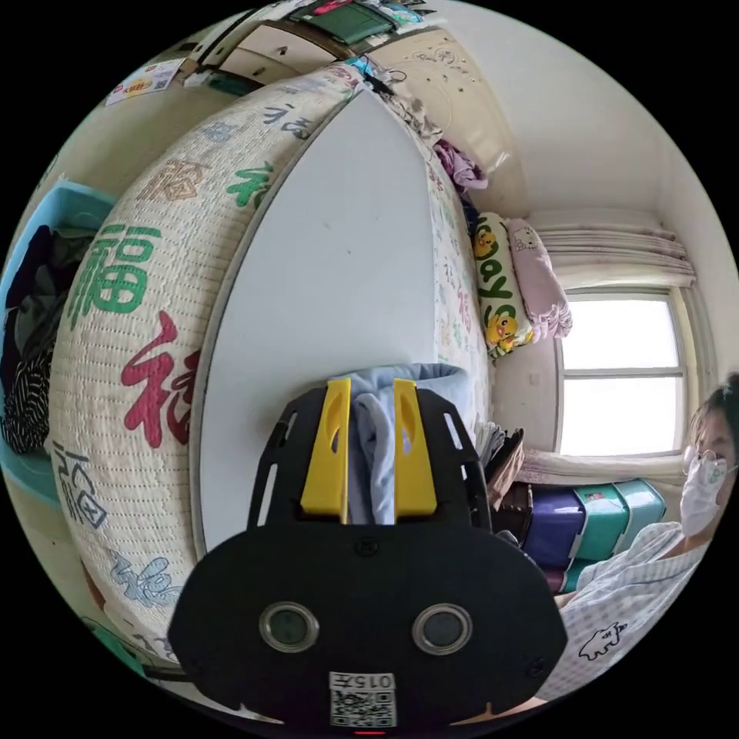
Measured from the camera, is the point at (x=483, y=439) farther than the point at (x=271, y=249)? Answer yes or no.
Yes.
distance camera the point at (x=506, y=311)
1046 millimeters.
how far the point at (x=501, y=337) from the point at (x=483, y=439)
624 millimeters.
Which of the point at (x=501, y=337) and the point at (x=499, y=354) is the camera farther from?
The point at (x=499, y=354).
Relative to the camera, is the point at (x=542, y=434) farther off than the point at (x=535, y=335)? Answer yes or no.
Yes.
